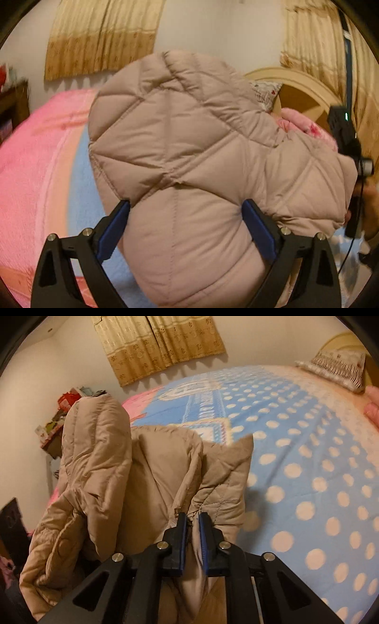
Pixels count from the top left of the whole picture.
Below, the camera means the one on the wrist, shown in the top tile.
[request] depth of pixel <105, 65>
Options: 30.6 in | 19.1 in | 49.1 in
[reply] 49.1 in
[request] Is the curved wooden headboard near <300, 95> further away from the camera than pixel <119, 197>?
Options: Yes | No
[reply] Yes
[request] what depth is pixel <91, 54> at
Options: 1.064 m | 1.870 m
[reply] 1.064 m
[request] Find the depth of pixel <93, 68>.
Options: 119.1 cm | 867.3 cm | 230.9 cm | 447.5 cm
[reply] 119.1 cm
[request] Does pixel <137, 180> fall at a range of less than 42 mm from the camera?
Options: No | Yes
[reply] No
